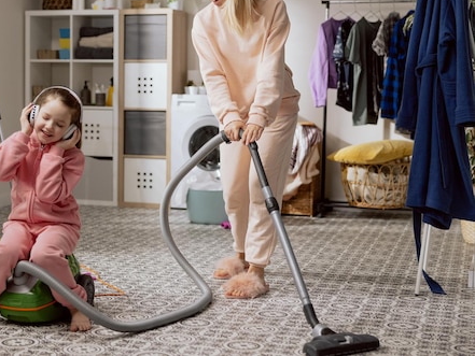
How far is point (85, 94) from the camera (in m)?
6.375
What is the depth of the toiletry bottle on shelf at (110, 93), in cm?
628.1
